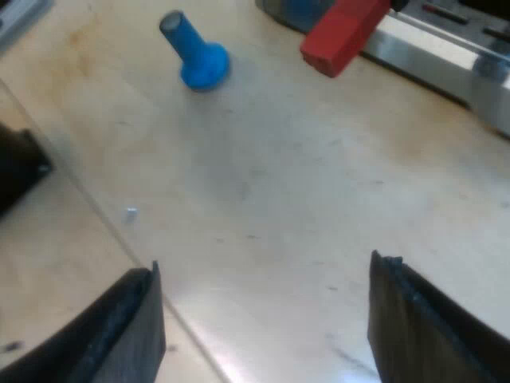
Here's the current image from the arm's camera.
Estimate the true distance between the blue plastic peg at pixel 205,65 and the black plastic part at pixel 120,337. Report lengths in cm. 40 centimetres
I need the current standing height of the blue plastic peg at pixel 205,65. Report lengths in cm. 7 centimetres
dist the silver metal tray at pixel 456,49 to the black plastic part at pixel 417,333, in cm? 28 centimetres
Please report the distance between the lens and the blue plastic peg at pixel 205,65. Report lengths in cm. 45 centimetres
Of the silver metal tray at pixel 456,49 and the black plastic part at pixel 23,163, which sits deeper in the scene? the black plastic part
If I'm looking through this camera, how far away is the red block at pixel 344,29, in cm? 24 centimetres
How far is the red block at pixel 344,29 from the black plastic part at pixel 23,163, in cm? 37 centimetres
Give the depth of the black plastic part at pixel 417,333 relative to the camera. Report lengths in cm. 9 centimetres
